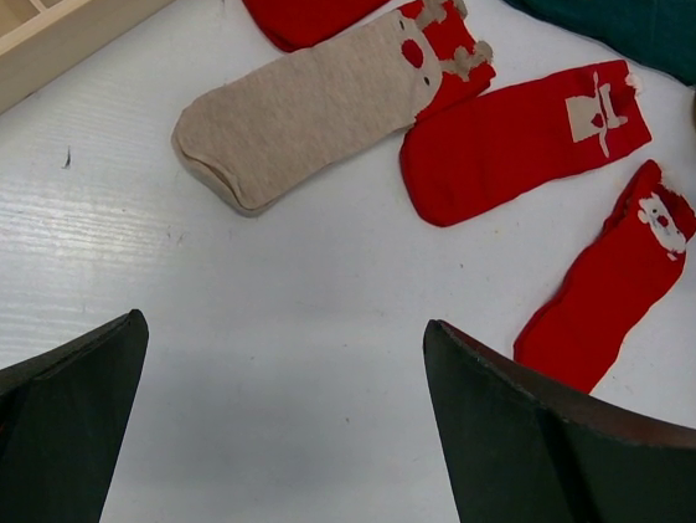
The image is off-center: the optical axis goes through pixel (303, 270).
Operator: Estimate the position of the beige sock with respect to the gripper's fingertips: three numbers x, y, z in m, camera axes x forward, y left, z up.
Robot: (0.169, -0.007, 0.121)
